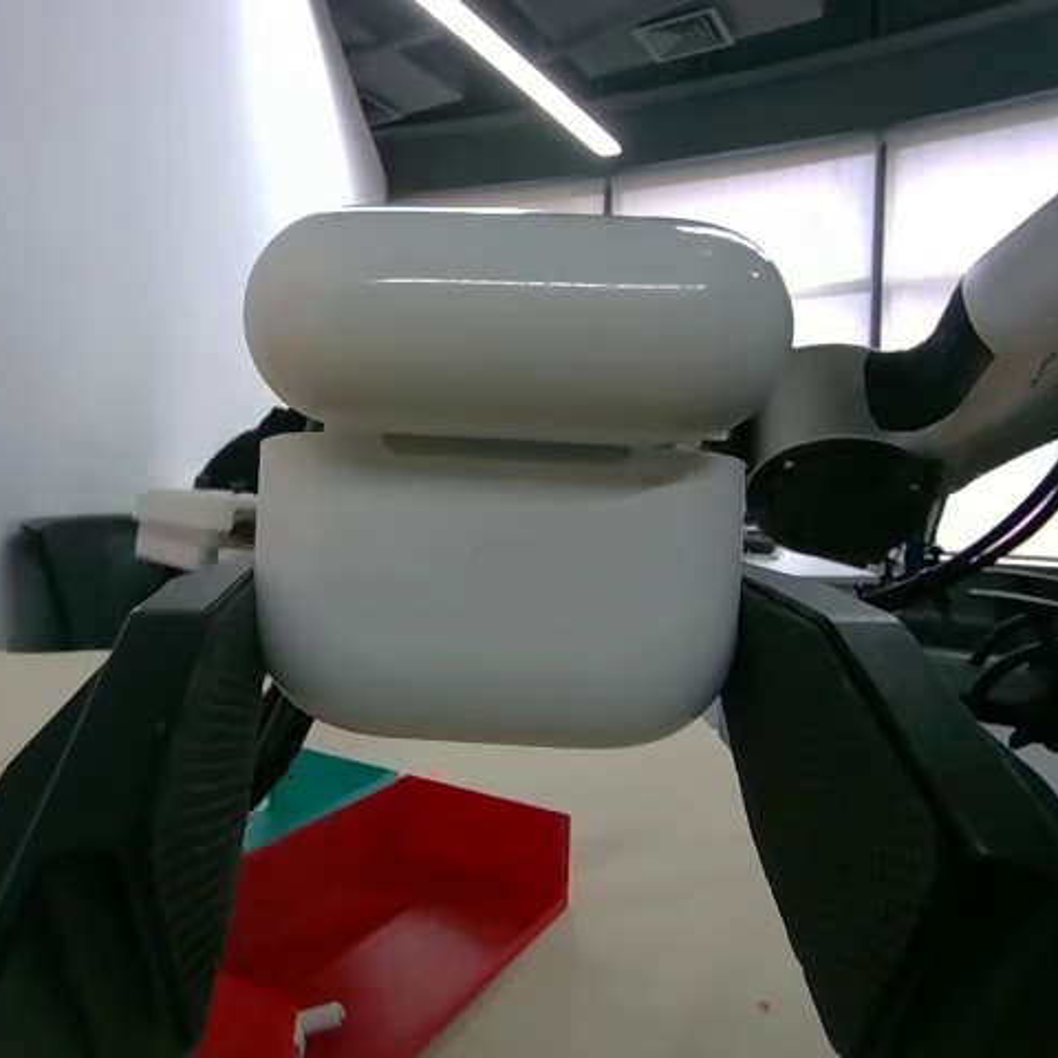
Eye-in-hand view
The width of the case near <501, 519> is 4.9 centimeters.
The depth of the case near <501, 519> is 8.6 centimeters.
